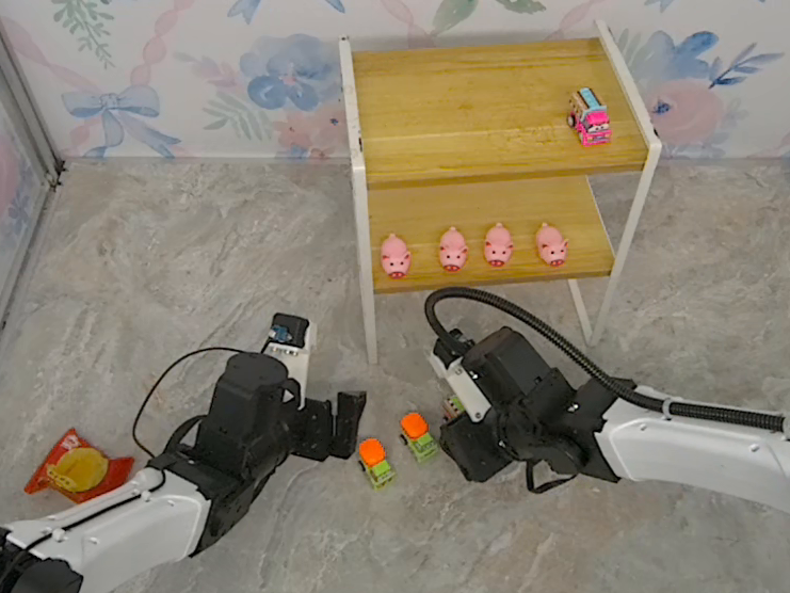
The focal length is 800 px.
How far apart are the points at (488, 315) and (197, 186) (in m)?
0.656
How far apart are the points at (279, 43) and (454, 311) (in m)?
0.435
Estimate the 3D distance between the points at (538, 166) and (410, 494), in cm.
40.1
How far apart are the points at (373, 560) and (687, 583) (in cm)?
33.4
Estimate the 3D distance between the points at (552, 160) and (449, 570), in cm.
44.8
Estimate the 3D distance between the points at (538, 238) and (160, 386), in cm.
44.2
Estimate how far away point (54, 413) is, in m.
0.967
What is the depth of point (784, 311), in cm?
105.9
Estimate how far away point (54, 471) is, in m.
0.889
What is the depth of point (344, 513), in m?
0.892
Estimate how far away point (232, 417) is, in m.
0.688
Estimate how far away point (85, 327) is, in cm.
104.7
